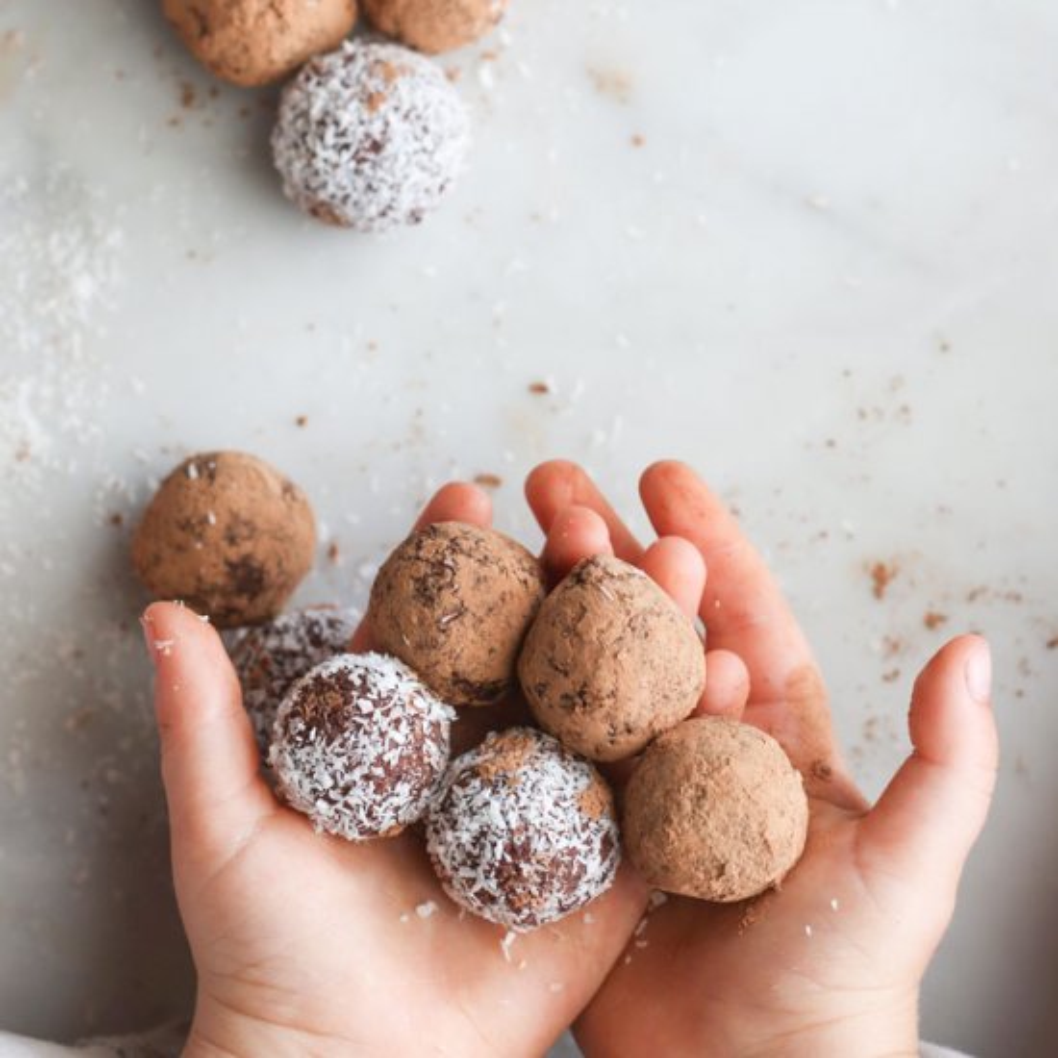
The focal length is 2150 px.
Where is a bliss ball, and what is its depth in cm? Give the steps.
Pixel: (610, 660)
Endpoints: (606, 556), (612, 758)
Span in pixels = sqrt((612 - 606)^2 + (758 - 556)^2) = 202 px
Real span: about 3.3 cm
Depth = focal length * real span / span in pixels = 2150 * 3.3 / 202 = 35.1 cm
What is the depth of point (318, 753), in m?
0.349
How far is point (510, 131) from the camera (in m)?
0.439
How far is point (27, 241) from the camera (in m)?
0.431
